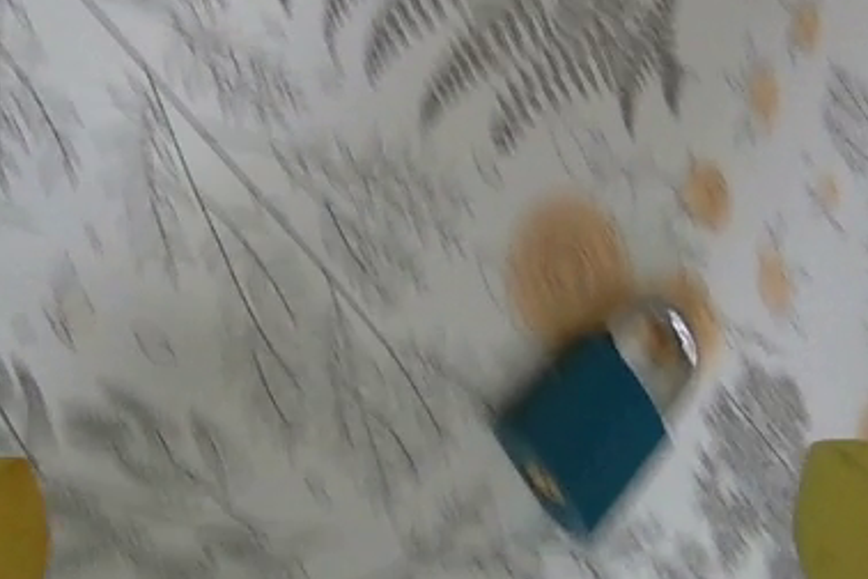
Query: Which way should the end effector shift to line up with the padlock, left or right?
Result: right
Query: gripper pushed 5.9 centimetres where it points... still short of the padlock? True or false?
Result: true
